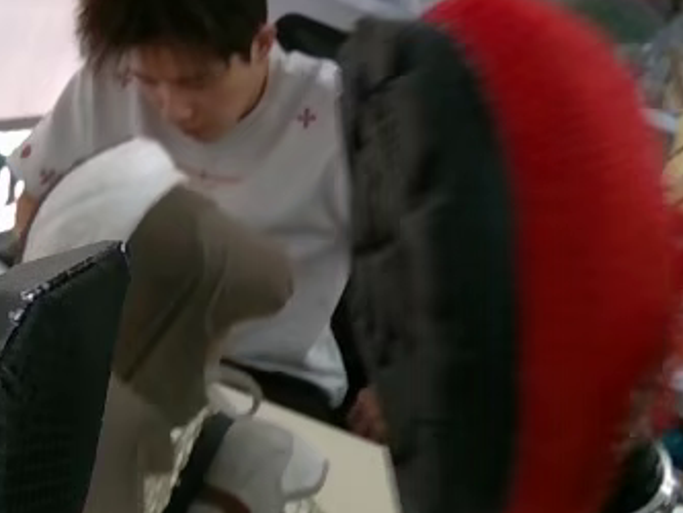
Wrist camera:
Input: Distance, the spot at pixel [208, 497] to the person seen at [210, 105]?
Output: 0.642 metres.
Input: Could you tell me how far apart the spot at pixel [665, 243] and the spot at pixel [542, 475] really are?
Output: 0.032 metres.
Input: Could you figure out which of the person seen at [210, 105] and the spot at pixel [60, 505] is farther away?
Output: The person seen at [210, 105].
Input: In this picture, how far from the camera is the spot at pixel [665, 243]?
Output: 0.095 metres.
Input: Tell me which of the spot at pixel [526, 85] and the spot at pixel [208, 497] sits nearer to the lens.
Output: The spot at pixel [526, 85].
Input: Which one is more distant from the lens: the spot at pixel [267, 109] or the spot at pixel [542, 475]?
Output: The spot at pixel [267, 109].
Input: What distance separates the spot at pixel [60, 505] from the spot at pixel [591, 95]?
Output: 0.075 metres.
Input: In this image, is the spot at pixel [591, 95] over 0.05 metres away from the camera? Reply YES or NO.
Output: YES.
